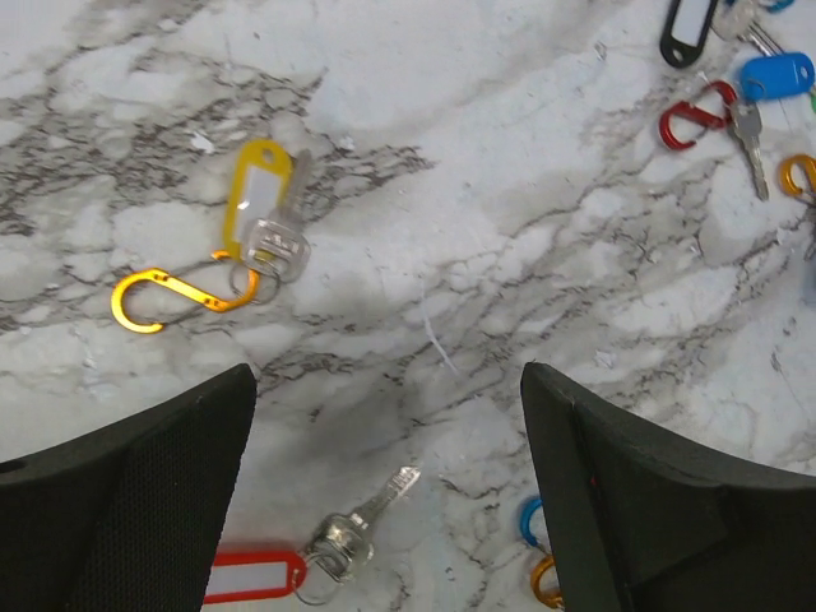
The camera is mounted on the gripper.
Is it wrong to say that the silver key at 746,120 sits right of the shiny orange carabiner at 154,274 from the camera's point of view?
no

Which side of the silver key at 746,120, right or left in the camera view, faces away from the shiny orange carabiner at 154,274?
right

